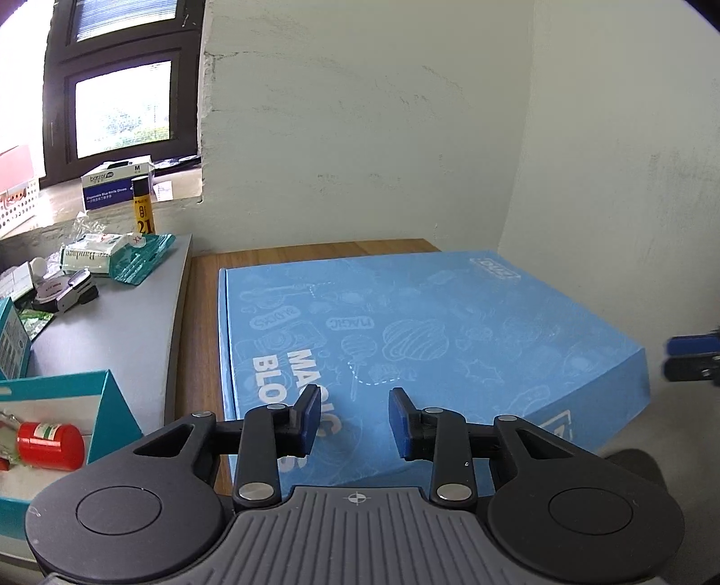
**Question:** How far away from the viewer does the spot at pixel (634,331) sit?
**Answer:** Somewhere near 15.8 inches.

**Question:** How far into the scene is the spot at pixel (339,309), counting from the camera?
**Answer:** Close to 10.2 inches.

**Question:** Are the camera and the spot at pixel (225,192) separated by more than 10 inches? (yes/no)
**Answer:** yes

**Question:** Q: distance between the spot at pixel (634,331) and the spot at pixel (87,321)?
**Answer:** ~28.7 inches

